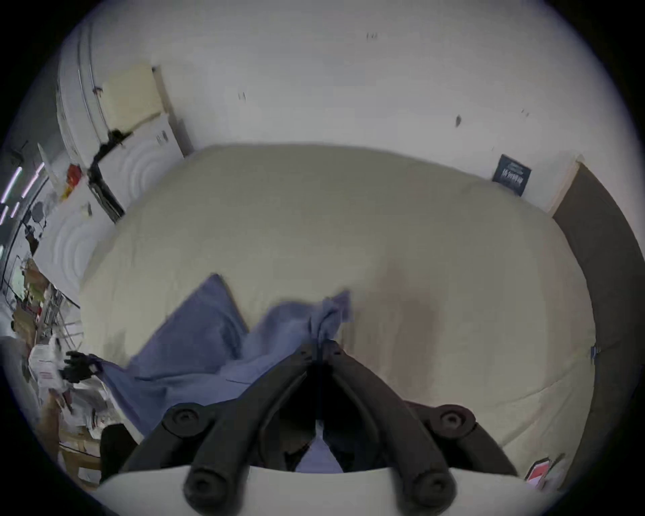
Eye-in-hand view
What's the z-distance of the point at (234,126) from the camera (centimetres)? The point at (234,126) sits about 84.0 cm away.
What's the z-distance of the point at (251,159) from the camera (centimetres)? The point at (251,159) sits about 73.3 cm away.
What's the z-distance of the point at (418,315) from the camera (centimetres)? The point at (418,315) sits about 28.2 cm away.
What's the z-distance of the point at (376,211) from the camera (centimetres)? The point at (376,211) sits about 43.8 cm away.
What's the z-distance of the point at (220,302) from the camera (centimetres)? The point at (220,302) sits about 32.1 cm away.
